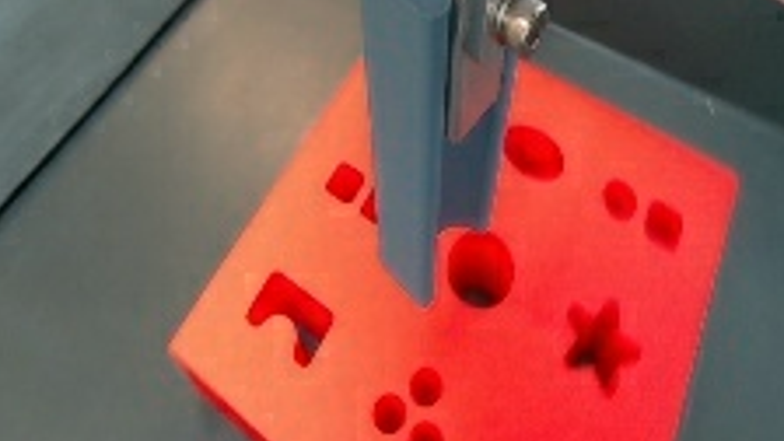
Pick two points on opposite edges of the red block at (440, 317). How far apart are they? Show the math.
Actual span ≈ 22.9 cm
Edges: (254, 219), (672, 439)
Span in the image = √((672 − 254)² + (439 − 219)²) = 472 px
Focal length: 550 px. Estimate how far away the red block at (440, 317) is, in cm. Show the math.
Depth = focal length × actual span / span in the image = 550 × 22.9 / 472 = 26.7 cm
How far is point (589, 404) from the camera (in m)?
0.26
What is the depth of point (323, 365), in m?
0.27
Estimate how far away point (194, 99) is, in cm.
41.7
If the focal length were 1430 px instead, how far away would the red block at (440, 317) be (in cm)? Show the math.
Depth = focal length × actual span / span in the image = 1430 × 22.9 / 472 = 69.4 cm
